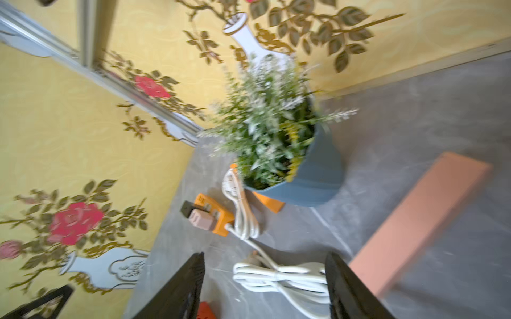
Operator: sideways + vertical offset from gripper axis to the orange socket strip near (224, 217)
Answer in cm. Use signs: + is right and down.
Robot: (-8.0, 19.3)
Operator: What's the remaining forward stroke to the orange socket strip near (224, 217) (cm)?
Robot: 23.7
